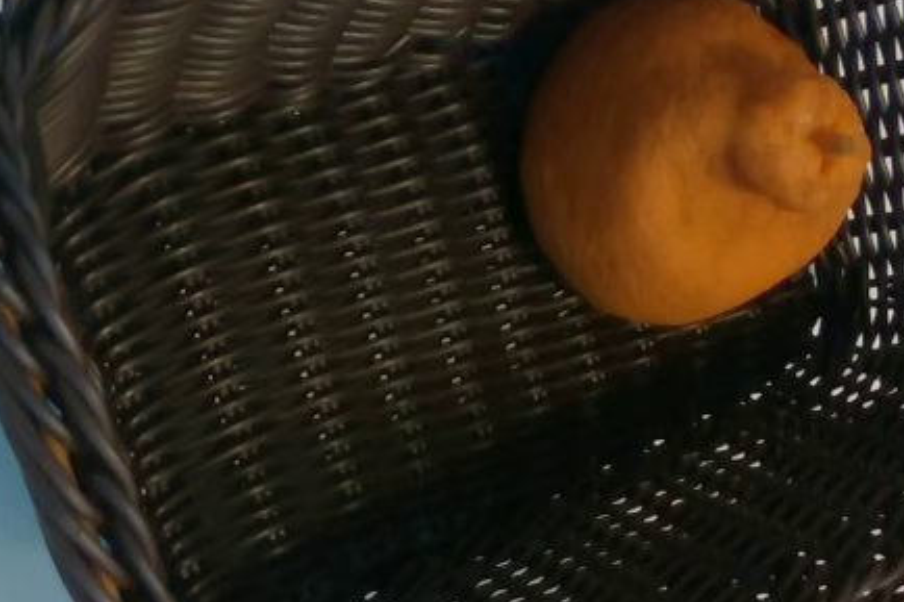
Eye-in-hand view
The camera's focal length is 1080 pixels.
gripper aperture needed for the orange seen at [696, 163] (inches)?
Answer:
3.1 in
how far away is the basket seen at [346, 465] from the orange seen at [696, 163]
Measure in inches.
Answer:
4.6 in
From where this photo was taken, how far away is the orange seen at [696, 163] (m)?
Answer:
0.258 m
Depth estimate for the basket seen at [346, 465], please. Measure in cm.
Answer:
28.4 cm
